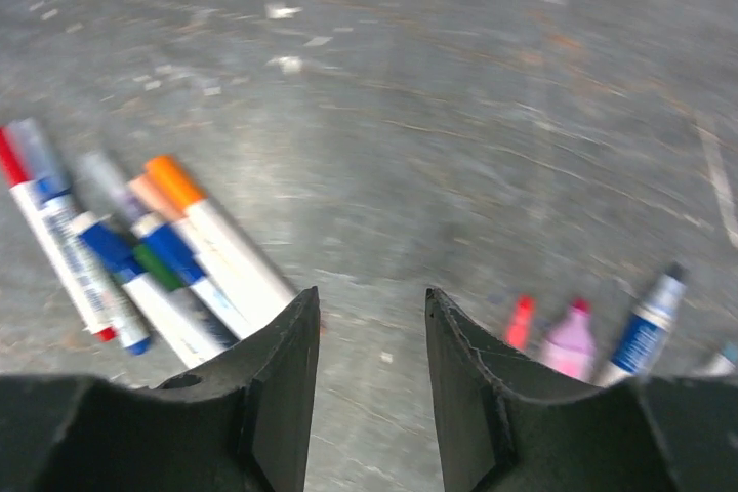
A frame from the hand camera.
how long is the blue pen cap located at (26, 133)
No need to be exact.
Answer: I'd say 4cm.
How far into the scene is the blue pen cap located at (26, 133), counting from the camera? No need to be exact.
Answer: Depth: 22cm.
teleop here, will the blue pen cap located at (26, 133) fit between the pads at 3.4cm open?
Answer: yes
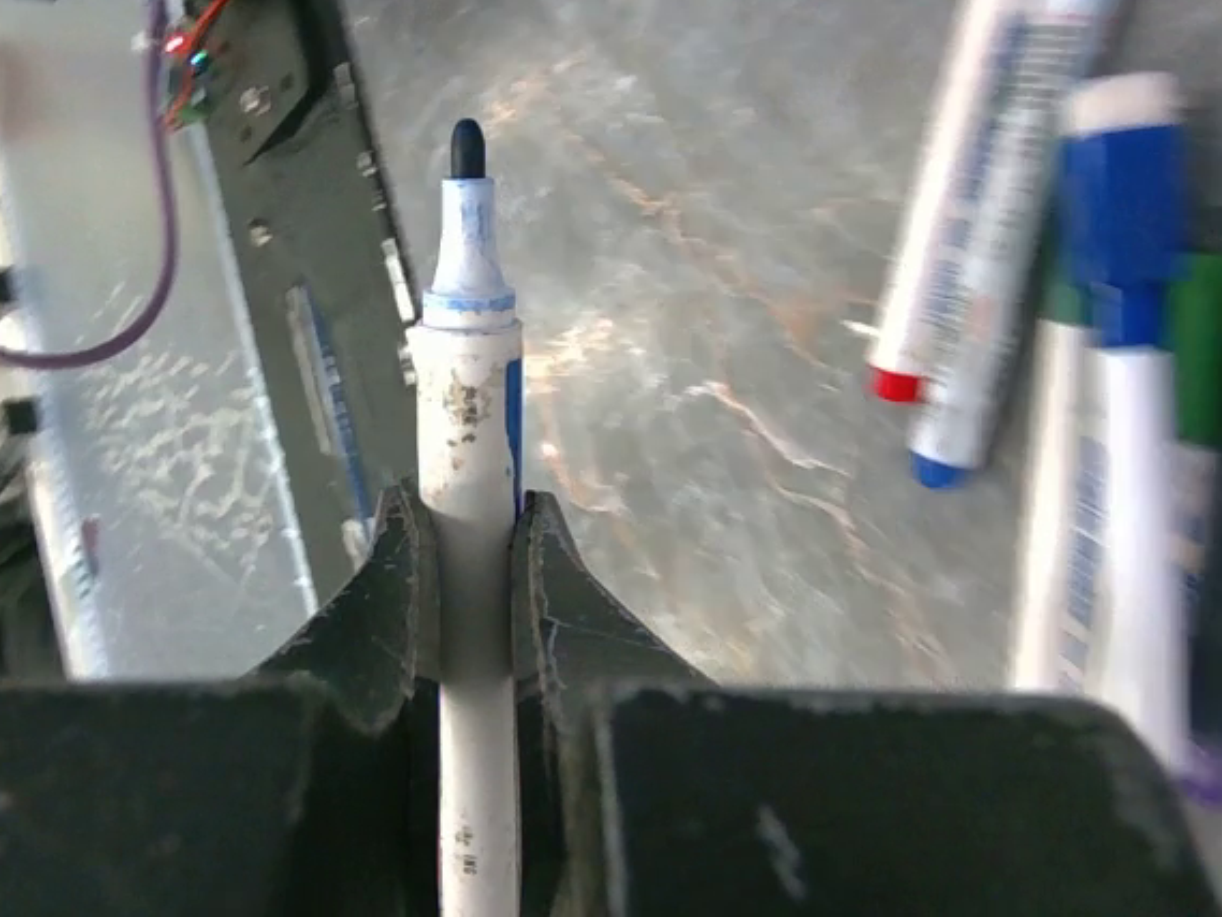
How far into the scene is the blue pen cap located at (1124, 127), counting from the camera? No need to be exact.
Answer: Depth: 14cm.
